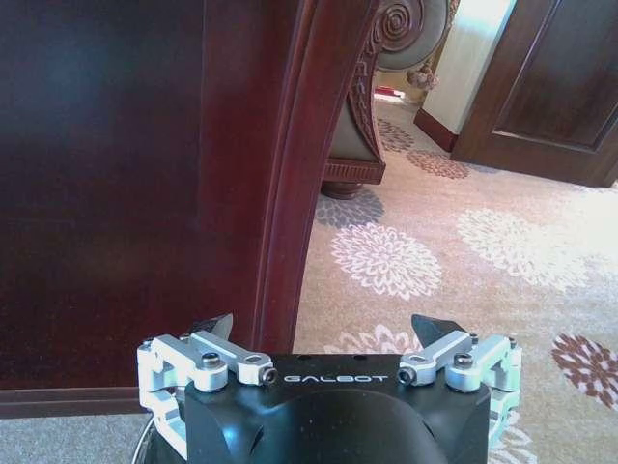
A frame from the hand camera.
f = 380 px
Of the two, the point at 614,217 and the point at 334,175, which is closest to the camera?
the point at 334,175
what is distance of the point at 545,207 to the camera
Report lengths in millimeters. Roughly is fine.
1627 mm
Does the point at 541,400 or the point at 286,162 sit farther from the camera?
the point at 541,400
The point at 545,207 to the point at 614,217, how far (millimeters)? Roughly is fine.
374 mm
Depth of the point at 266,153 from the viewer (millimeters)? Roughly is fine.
444 mm
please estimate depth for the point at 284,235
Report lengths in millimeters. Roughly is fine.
493 mm
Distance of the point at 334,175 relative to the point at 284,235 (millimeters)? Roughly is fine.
771 mm
